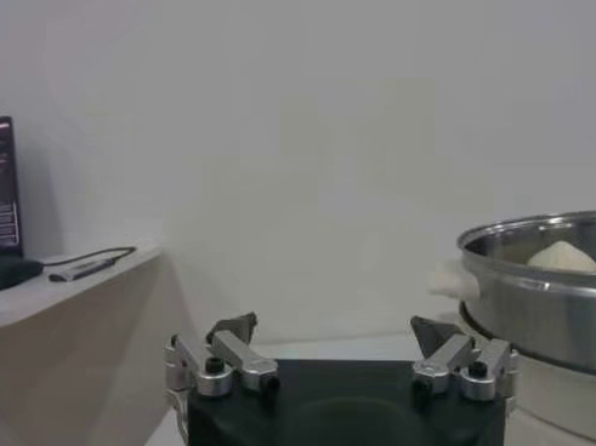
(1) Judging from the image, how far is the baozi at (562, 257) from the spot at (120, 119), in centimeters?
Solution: 71.4 cm
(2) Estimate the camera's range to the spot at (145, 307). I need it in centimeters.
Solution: Depth: 77.2 cm.
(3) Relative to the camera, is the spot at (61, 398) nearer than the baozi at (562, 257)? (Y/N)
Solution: N
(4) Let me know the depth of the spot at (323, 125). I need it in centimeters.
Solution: Roughly 67.9 cm from the viewpoint.
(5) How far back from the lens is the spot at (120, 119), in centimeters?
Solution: About 72.9 cm from the camera.
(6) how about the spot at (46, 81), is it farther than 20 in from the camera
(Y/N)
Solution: Y
